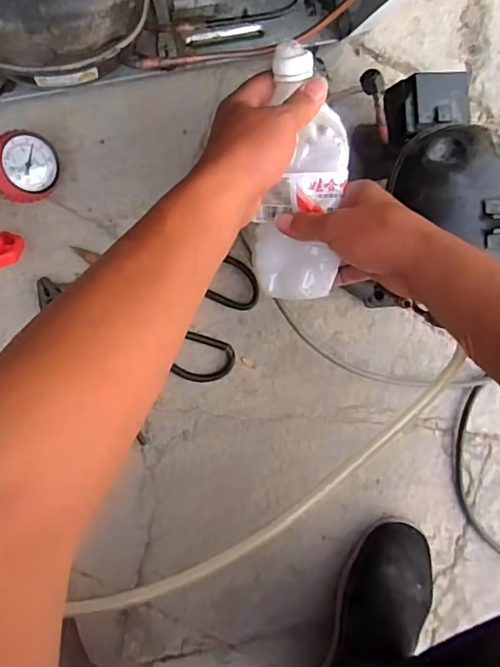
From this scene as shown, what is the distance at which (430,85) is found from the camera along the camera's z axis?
490 millimetres

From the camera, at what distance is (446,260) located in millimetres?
370

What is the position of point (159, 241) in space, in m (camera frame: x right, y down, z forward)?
(-0.051, -0.052, 0.291)

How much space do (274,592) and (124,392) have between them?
0.473 meters

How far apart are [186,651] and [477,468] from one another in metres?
0.387

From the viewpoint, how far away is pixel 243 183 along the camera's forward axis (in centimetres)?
35.4

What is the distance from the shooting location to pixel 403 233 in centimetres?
39.1

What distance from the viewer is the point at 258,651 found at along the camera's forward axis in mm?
651

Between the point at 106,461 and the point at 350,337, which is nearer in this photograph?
the point at 106,461

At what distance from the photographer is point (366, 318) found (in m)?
0.615

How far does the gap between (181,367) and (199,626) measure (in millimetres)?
289

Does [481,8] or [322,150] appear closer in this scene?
[322,150]

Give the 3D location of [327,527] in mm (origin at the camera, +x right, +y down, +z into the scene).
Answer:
(85, 213, 643)

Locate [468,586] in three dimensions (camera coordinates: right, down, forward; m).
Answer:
(0.252, 0.291, 0.696)

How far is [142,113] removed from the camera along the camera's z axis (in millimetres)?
520

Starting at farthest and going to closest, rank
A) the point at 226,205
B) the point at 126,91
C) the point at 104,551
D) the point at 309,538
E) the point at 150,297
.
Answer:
the point at 309,538
the point at 104,551
the point at 126,91
the point at 226,205
the point at 150,297

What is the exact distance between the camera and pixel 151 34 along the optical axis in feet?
1.529

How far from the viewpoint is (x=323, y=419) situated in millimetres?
615

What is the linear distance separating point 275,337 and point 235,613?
1.007 ft

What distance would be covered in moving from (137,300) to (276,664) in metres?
0.554

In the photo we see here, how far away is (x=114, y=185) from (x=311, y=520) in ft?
1.401

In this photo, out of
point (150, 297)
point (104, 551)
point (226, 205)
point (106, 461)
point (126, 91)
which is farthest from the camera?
point (104, 551)

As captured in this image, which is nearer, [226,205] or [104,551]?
[226,205]
